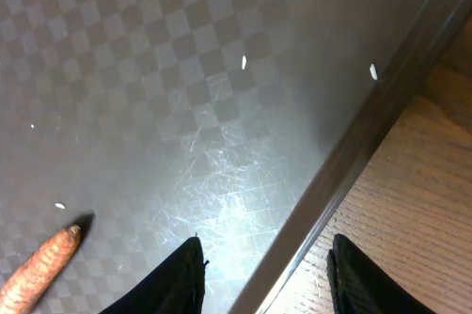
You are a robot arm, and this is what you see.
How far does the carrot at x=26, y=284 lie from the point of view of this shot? 0.203 metres
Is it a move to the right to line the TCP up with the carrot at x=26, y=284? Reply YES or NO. NO
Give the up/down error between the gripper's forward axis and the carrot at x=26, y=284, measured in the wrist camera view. down 0.096 metres
